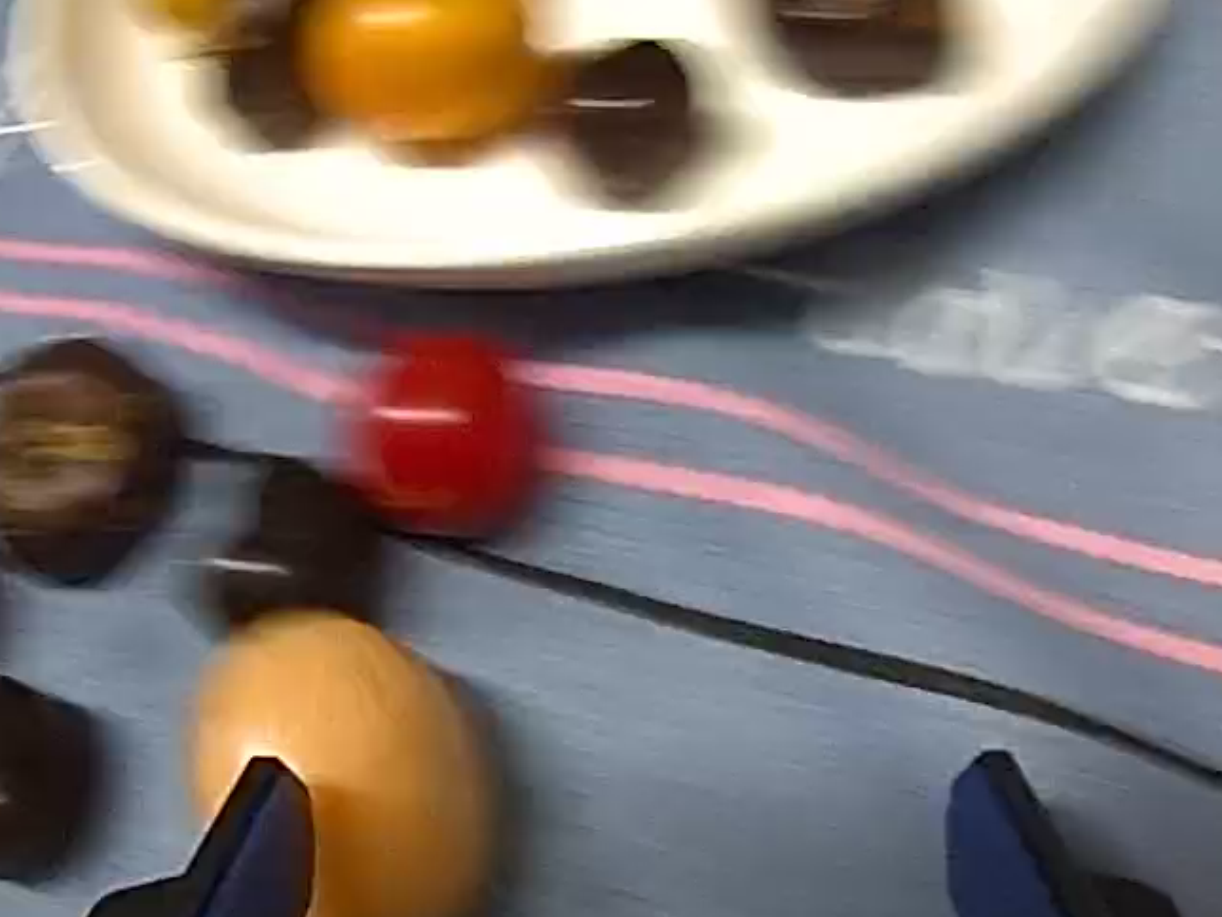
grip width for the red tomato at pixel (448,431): 3 cm
